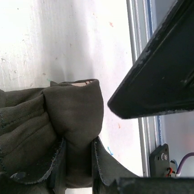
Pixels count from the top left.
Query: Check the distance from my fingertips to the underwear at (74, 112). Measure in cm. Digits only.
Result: 3.5
